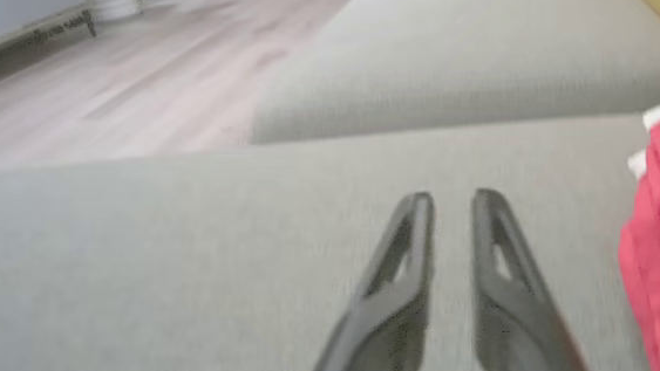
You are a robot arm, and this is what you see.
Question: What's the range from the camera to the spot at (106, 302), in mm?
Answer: 334

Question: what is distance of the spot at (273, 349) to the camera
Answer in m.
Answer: 0.269

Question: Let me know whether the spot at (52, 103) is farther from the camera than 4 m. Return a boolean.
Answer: false

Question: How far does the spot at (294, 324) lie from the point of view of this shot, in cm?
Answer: 27.9

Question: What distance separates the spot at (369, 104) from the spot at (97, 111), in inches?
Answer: 61.0

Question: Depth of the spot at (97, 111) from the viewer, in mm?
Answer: 2009

